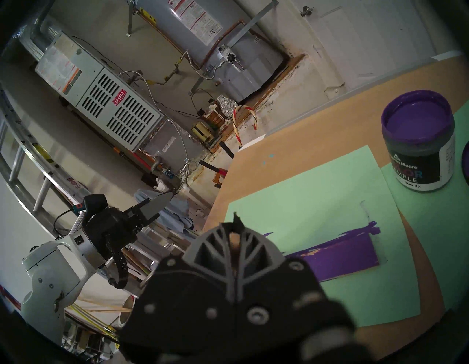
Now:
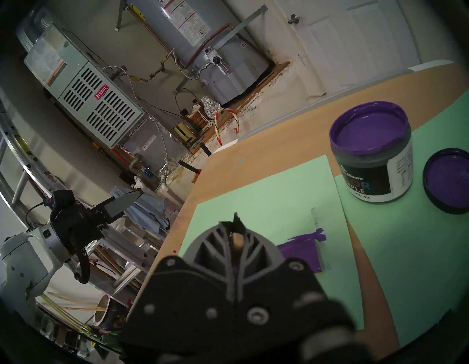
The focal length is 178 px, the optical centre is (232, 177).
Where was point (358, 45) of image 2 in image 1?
[373, 34]
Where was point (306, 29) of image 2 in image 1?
[320, 20]
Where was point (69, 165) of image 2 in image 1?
[91, 171]
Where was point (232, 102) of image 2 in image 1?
[248, 99]
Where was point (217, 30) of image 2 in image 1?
[229, 28]
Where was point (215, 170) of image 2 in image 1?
[243, 168]
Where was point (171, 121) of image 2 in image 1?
[188, 122]
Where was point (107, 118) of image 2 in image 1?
[127, 123]
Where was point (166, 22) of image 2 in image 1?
[178, 23]
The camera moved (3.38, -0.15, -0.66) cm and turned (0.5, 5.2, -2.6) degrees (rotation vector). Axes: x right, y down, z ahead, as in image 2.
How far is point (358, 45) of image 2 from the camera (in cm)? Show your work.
In image 1: (373, 34)
Lens distortion: too large to triangulate
Depth: about 86.6 cm
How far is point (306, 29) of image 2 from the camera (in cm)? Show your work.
In image 1: (320, 20)
Lens distortion: too large to triangulate
Depth: about 105.6 cm
